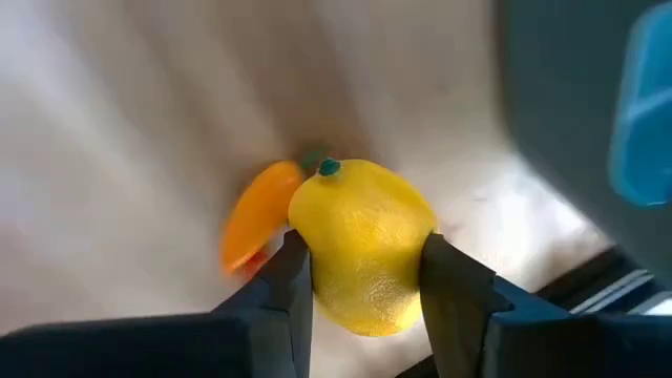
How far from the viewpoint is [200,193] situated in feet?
0.373

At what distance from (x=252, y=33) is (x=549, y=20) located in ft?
0.274

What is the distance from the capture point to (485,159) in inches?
5.86

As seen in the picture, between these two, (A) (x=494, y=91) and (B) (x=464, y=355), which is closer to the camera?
(B) (x=464, y=355)

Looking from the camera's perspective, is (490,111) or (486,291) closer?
(486,291)

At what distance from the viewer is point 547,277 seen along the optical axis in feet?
0.707

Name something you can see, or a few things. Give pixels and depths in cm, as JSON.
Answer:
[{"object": "yellow lemon", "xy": [361, 247], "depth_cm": 9.2}]

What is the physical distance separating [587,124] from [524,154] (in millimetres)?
45

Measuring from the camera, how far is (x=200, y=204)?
0.379 feet

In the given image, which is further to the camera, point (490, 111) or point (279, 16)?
point (490, 111)

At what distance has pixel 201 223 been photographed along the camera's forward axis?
0.391 ft

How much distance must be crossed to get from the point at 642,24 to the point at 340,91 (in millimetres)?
76

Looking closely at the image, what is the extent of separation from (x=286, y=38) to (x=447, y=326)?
89 millimetres

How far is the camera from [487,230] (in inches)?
6.81

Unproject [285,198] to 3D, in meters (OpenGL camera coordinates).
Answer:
(-0.019, -0.003, -0.112)

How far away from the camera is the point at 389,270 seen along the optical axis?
94 mm

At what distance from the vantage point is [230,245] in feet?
0.382

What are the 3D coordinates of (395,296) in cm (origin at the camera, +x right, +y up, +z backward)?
(1.5, -3.0, -9.7)
